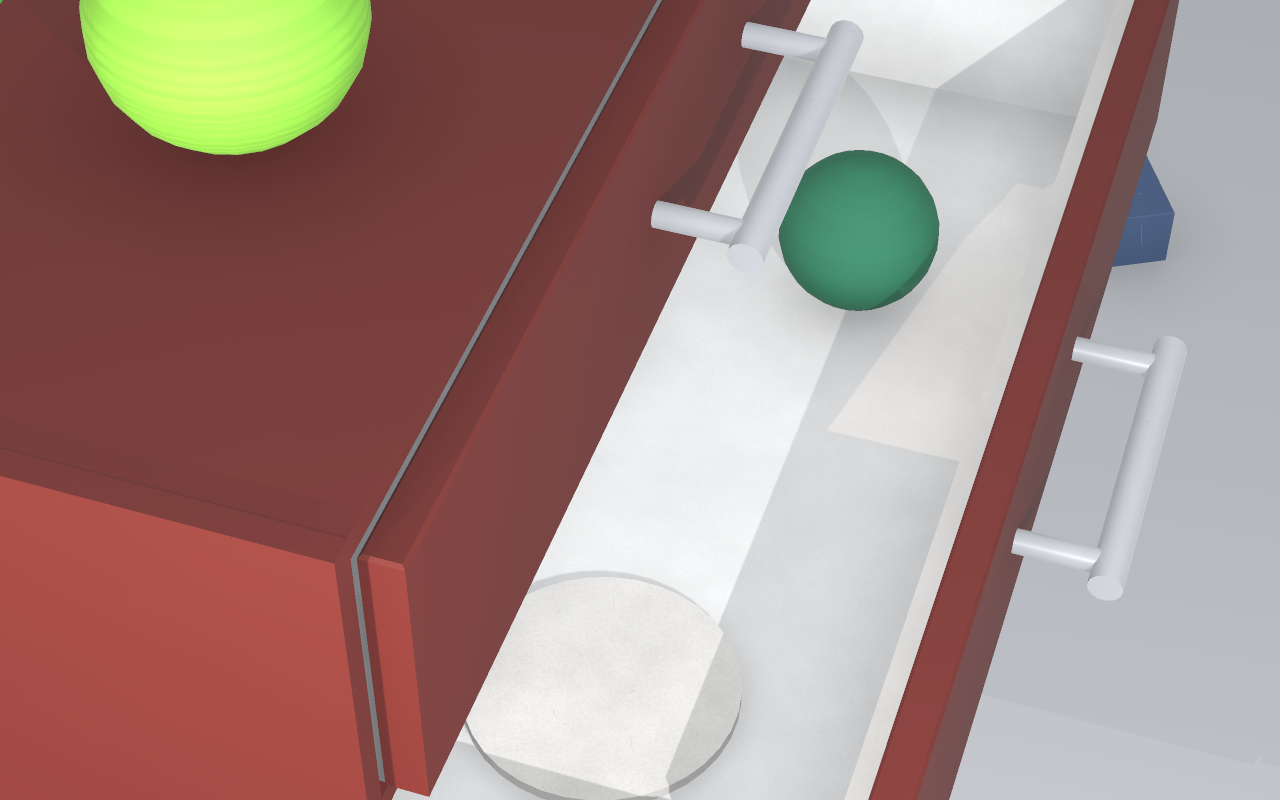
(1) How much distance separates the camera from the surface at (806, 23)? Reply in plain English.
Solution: 100.0 centimetres or so.
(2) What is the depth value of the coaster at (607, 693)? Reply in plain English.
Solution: Somewhere near 78.8 centimetres.
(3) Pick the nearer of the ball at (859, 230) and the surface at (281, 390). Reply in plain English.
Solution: The surface at (281, 390), it seems.
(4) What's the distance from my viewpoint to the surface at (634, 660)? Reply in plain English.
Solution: The camera is 79.7 centimetres from the surface at (634, 660).
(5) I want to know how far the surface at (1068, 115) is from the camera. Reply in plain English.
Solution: The depth is 98.9 centimetres.
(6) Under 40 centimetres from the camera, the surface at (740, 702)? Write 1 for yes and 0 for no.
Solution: 0
